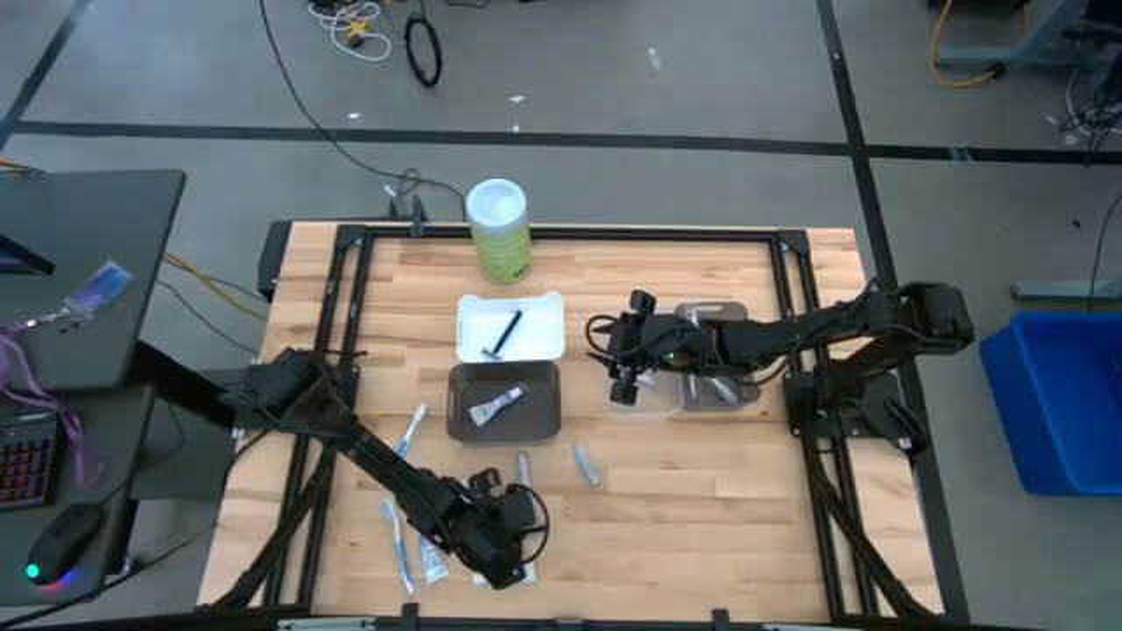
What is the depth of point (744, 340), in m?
0.777
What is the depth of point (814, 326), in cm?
72.3
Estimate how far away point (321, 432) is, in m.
0.646
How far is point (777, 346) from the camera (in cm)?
74.9
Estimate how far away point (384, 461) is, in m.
0.691
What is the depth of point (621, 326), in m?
0.832
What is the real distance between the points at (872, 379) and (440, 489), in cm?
65.4
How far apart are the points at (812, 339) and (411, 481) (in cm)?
54.8
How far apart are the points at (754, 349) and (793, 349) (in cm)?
5.0
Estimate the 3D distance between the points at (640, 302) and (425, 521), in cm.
44.8
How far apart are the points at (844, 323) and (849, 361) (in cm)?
20.1
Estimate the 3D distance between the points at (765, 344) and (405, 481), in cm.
50.7
